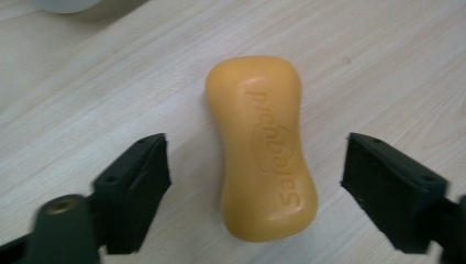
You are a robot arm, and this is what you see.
In the real world, the longest dimension of the orange waisted soap bar at (x=253, y=85) is about 8.8 centimetres.
A grasp on the orange waisted soap bar at (x=253, y=85) requires a jaw opening of about 3.7 centimetres.
Looking through the camera, the orange waisted soap bar at (x=253, y=85) is about 11.1 centimetres away.
